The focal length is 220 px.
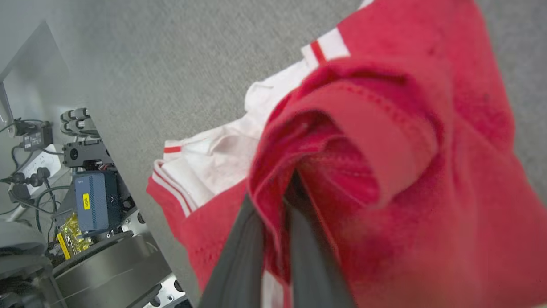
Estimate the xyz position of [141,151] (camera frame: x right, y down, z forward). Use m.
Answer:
(-0.092, -0.002, 0.151)

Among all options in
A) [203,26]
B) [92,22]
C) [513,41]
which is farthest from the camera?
[92,22]

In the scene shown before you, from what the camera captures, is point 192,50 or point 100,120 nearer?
point 192,50

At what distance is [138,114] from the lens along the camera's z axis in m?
0.14

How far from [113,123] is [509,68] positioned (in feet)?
0.74

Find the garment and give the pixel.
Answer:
(434,129)

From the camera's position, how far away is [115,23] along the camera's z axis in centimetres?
14.8

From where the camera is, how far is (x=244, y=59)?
120 mm

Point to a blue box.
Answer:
(91, 200)

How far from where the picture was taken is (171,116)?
0.14m

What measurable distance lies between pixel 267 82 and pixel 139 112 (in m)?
0.09

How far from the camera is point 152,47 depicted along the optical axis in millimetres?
137

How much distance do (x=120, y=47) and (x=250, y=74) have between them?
0.334 feet

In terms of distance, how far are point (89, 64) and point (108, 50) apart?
0.02 meters

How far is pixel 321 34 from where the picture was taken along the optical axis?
11.0 centimetres

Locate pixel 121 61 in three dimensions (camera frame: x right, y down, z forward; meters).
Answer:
(-0.105, -0.064, 0.148)

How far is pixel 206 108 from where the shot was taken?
0.13 meters

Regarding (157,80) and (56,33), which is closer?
(157,80)

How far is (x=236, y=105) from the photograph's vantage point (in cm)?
12.3
